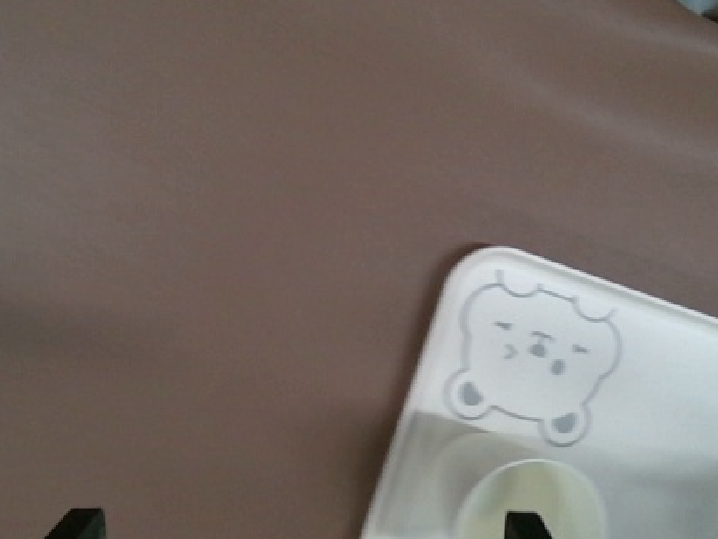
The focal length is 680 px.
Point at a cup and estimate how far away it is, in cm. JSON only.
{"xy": [494, 477], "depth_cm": 31.6}
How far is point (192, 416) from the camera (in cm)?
37.9
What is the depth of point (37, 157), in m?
0.359
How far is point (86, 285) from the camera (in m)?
0.367
